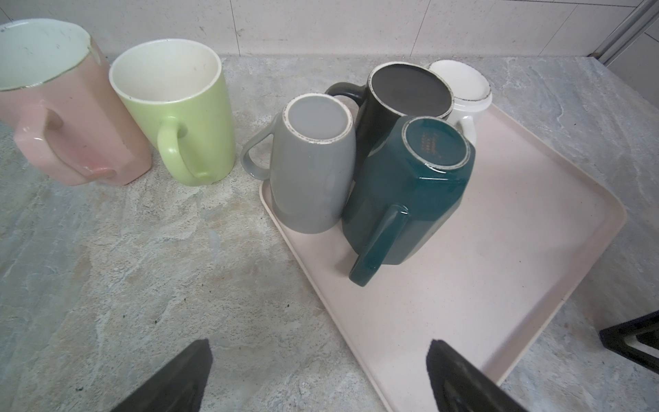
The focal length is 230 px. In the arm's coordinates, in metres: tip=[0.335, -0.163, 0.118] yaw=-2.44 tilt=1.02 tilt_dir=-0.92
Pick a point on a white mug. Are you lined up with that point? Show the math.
White mug: at (465, 80)
Where the gripper would land if lowered vertically: (304, 363)
Error right in the picture ≈ 0.165 m
Error up in the picture ≈ 0.242 m
Picture right, in the arm's axes = (cos(yaw), sin(yaw)) = (cos(-2.44), sin(-2.44)) = (-0.764, -0.645)
Picture up, in the arm's axes = (-sin(yaw), cos(yaw)) = (0.645, -0.764)
Move = error right * picture right + error up * picture up = 0.165 * (-0.764, -0.645) + 0.242 * (0.645, -0.764) = (0.030, -0.291) m
Goal = tip + move = (0.335, -0.163) + (0.030, -0.291) = (0.365, -0.454) m
Distance to move = sqrt(0.030^2 + (-0.291)^2) = 0.293 m
Lined up (within 0.02 m)? 0.293 >= 0.02, so no
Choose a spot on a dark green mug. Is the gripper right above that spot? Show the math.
Dark green mug: at (413, 178)
Where the gripper would land if lowered vertically: (304, 363)
Error right in the picture ≈ 0.063 m
Error up in the picture ≈ 0.091 m
Picture right, in the arm's axes = (cos(yaw), sin(yaw)) = (cos(-2.44), sin(-2.44)) = (-0.764, -0.645)
Picture up, in the arm's axes = (-sin(yaw), cos(yaw)) = (0.645, -0.764)
Move = error right * picture right + error up * picture up = 0.063 * (-0.764, -0.645) + 0.091 * (0.645, -0.764) = (0.011, -0.110) m
Goal = tip + move = (0.335, -0.163) + (0.011, -0.110) = (0.346, -0.273) m
Distance to move = sqrt(0.011^2 + (-0.110)^2) = 0.111 m
Lined up (within 0.02 m)? 0.111 >= 0.02, so no
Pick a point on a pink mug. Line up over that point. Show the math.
Pink mug: at (79, 136)
Where the gripper would land if lowered vertically: (304, 363)
Error right in the picture ≈ -0.185 m
Error up in the picture ≈ 0.145 m
Picture right, in the arm's axes = (cos(yaw), sin(yaw)) = (cos(-2.44), sin(-2.44)) = (-0.764, -0.645)
Picture up, in the arm's axes = (-sin(yaw), cos(yaw)) = (0.645, -0.764)
Move = error right * picture right + error up * picture up = -0.185 * (-0.764, -0.645) + 0.145 * (0.645, -0.764) = (0.235, 0.009) m
Goal = tip + move = (0.335, -0.163) + (0.235, 0.009) = (0.570, -0.154) m
Distance to move = sqrt(0.235^2 + 0.009^2) = 0.235 m
Lined up already (within 0.02 m)? 0.235 >= 0.02, so no
